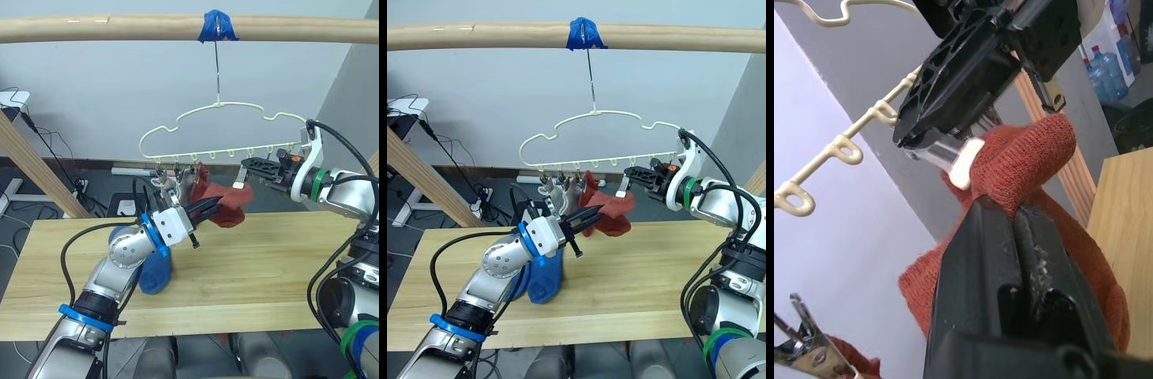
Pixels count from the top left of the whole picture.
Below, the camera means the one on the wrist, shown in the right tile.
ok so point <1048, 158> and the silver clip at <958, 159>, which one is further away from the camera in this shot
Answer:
I think the silver clip at <958, 159>.
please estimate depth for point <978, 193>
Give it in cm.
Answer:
Looks like 9.6 centimetres.
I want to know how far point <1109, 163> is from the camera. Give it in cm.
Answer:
That's 65.4 centimetres.
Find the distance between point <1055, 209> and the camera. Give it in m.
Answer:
Around 0.117 metres.
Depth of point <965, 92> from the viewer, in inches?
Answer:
Close to 5.1 inches.
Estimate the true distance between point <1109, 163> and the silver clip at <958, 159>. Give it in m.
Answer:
0.616 metres or so.
